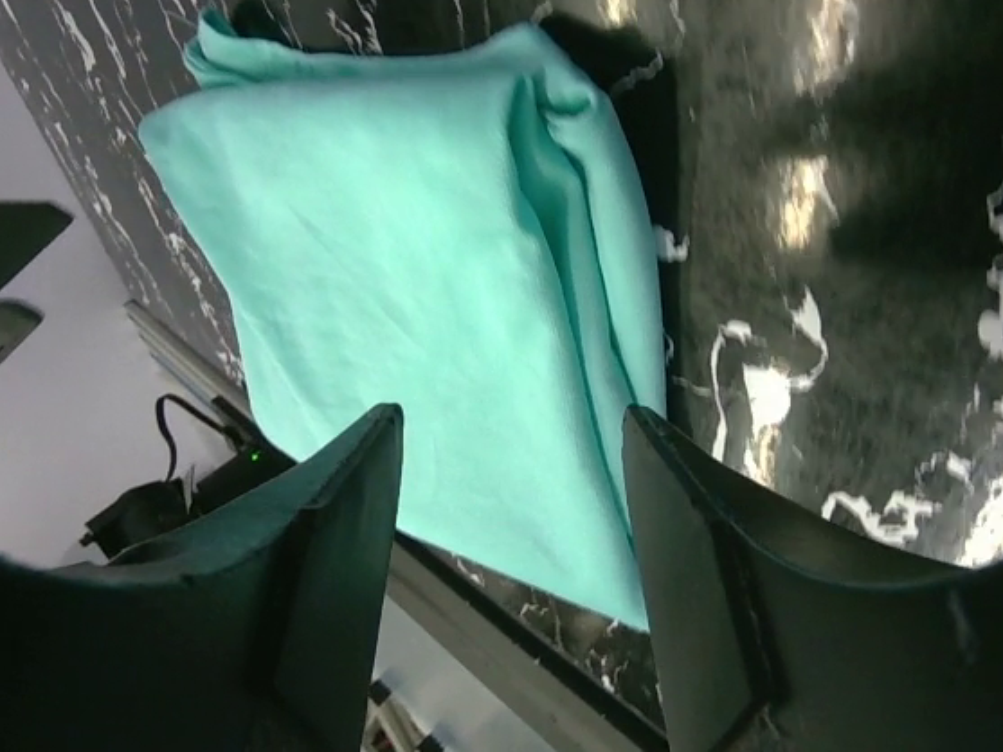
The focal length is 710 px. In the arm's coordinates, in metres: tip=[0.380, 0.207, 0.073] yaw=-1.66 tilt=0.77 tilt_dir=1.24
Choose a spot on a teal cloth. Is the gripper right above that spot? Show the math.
Teal cloth: at (422, 229)
Going straight down, the gripper lands at: (659, 301)
Offset right in the image ≈ -0.068 m
Offset up in the image ≈ 0.001 m
Image right, in the arm's axes = (cos(yaw), sin(yaw)) = (cos(-1.66), sin(-1.66)) = (-0.089, -0.996)
Image up, in the arm's axes = (-sin(yaw), cos(yaw)) = (0.996, -0.089)
Move = offset right · image right + offset up · image up = -0.068 · (-0.089, -0.996) + 0.001 · (0.996, -0.089) = (0.007, 0.068) m
New position = tip + move = (0.380, 0.207) + (0.007, 0.068) = (0.387, 0.275) m
Distance to move = √(0.007² + 0.068²) = 0.068 m
Lined up (within 0.02 m)? 0.068 ≥ 0.02, so no
